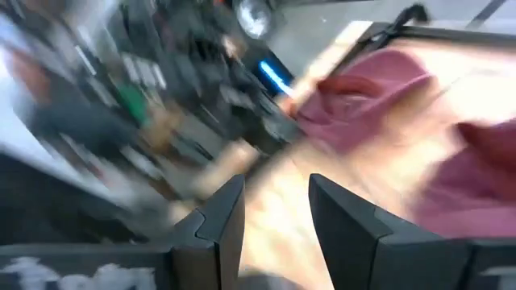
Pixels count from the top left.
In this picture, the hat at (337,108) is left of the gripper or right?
Right.
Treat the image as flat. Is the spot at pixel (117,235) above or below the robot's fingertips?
Below.
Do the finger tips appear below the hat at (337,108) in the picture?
Yes.
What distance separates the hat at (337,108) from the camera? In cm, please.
Around 52.0 centimeters.
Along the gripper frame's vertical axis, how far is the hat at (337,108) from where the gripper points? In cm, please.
6.0 centimeters down.
